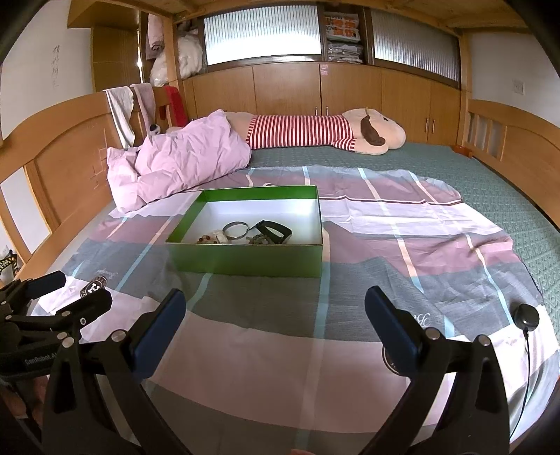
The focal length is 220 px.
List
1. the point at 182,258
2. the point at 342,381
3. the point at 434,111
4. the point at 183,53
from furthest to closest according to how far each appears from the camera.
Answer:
the point at 434,111
the point at 183,53
the point at 182,258
the point at 342,381

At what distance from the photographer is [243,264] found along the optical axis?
35.1cm

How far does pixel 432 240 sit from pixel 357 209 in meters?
0.21

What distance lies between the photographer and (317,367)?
0.23 m

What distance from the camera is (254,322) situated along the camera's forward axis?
29.4 cm

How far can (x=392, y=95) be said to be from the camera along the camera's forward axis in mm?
994

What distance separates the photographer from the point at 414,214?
1.560ft

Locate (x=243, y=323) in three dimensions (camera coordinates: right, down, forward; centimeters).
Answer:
(-4.9, 14.1, 29.1)

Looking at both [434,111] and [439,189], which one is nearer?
[439,189]

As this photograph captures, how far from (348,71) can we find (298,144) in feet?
1.92

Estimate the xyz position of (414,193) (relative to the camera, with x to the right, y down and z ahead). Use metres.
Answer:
(0.425, -0.107, 0.564)

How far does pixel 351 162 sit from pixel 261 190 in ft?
1.65

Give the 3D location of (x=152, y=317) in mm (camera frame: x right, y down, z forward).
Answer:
(-53, 38, 75)

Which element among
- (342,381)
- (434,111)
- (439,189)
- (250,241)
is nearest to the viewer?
(342,381)

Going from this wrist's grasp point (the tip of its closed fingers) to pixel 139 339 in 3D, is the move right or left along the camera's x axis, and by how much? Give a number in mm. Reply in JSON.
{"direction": "left", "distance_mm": 53}

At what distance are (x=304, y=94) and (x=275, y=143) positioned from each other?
0.39m

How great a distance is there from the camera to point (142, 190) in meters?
0.59

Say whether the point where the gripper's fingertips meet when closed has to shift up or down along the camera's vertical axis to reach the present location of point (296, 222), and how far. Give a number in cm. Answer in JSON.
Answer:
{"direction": "up", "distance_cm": 4.9}

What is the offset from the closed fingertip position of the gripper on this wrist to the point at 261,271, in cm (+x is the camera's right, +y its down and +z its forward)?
(-2.7, 3.6, 22.7)

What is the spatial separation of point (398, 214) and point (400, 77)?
108.8cm

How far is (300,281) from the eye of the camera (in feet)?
1.15

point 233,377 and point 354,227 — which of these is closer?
point 233,377

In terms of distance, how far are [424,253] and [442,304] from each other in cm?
12.7

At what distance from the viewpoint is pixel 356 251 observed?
1.256ft

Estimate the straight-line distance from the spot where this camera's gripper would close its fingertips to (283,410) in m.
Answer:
0.18

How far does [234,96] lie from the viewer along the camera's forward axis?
108.8cm

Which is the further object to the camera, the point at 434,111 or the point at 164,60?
the point at 434,111
